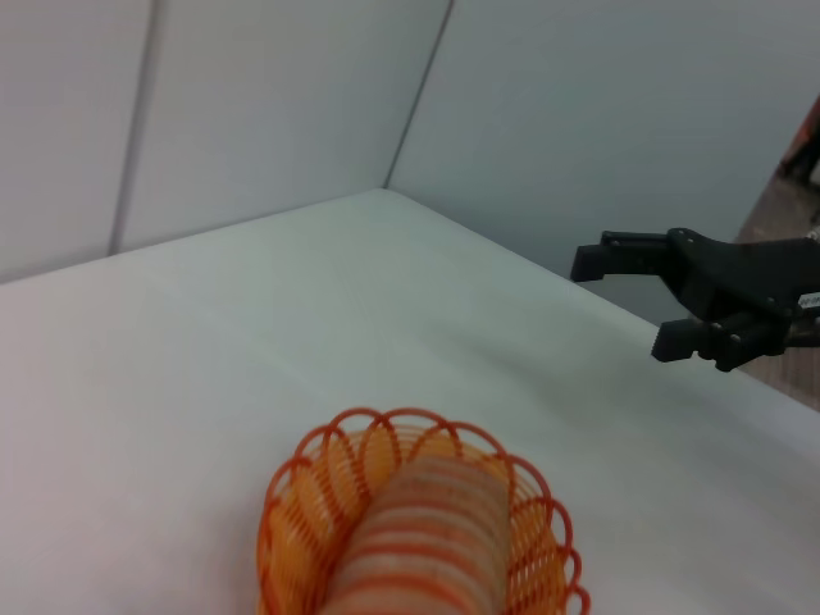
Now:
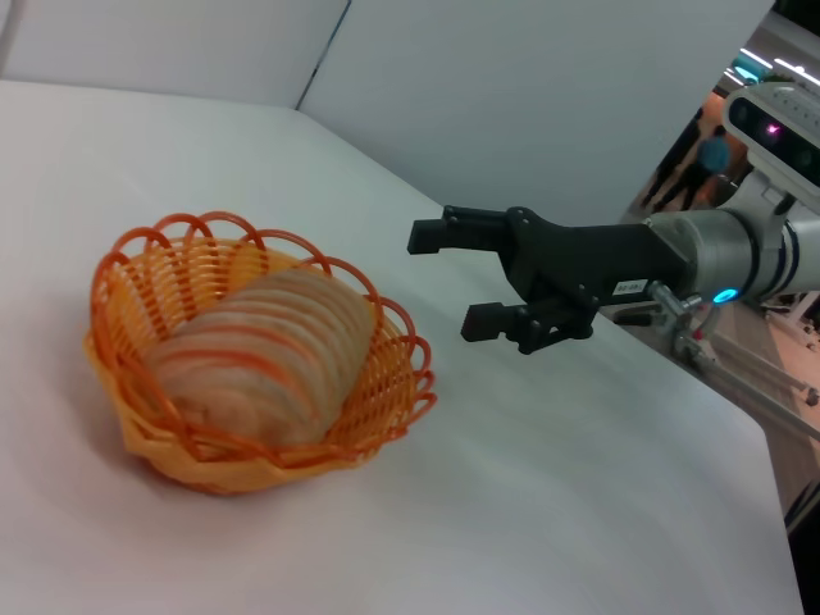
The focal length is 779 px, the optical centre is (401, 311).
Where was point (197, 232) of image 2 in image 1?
[332, 436]
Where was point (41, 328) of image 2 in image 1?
[207, 561]
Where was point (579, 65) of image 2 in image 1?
[670, 109]
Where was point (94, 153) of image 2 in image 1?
[216, 315]
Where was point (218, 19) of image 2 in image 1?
[306, 134]
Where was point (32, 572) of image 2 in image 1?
out of view
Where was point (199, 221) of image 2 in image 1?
[332, 426]
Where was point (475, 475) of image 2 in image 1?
out of view
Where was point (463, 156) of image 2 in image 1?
[557, 211]
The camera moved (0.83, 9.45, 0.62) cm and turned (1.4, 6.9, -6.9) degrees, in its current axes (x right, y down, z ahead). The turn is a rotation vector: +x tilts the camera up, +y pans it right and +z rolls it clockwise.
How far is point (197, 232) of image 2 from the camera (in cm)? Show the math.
Same point in image 1: (332, 436)
Lens distortion: small
With the camera's turn undone = (332, 436) rotated by (-1.4, -6.9, 6.9) degrees = (220, 443)
Shift in y = 443 - 232 = 211 px
Pixels from centre = 443 - 311 = 132 px
Depth = (focal length × move down - pixels from centre × move ahead) / shift = (779 × 9.45 - 132 × 0.62) / 211 = (7361.55 - 81.84) / 211 = 7279.71 / 211 = 34.5 cm
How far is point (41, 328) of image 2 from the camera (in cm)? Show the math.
Same point in image 1: (207, 561)
Lens distortion: small
With the camera's turn undone = (207, 561) rotated by (-1.4, -6.9, 6.9) degrees = (70, 561)
Shift in y = 561 - 328 = 233 px
Pixels from centre = 561 - 311 = 250 px
Depth = (focal length × move down - pixels from centre × move ahead) / shift = (779 × 9.45 - 250 × 0.62) / 233 = (7361.55 - 155) / 233 = 7206.55 / 233 = 30.9 cm
